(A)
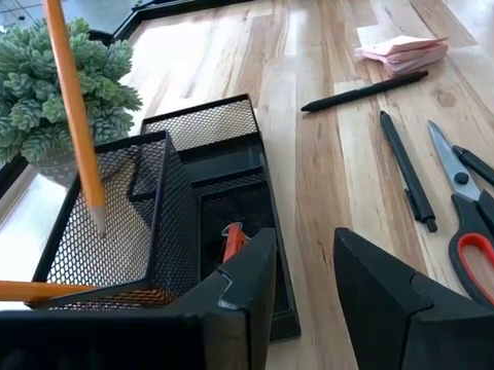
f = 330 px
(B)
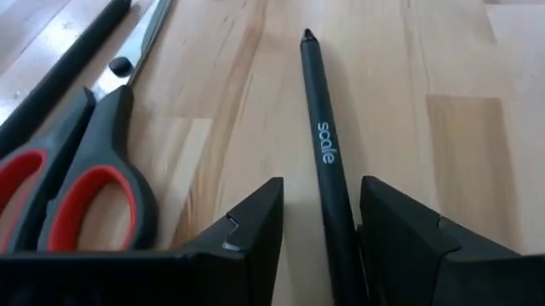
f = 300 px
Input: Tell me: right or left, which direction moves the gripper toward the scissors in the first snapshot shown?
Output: right
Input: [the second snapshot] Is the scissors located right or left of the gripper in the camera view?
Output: left
